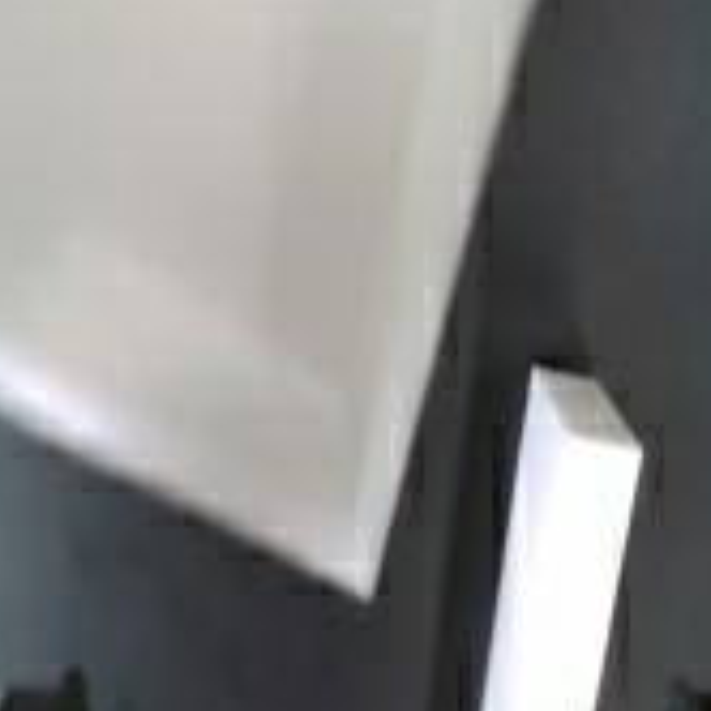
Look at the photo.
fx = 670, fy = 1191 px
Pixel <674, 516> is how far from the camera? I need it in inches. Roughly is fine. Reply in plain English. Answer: Measured from the camera, pixel <674, 516> is 9 in away.
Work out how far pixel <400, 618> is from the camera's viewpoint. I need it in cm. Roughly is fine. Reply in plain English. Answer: Looking through the camera, pixel <400, 618> is about 23 cm away.
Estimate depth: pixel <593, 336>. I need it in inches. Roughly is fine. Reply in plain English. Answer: From the lens, pixel <593, 336> is about 8 in away.
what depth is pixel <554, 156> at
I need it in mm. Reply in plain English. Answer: Pixel <554, 156> has a depth from the camera of 201 mm.
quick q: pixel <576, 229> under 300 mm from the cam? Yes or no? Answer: yes
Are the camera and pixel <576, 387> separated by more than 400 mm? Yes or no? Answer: no
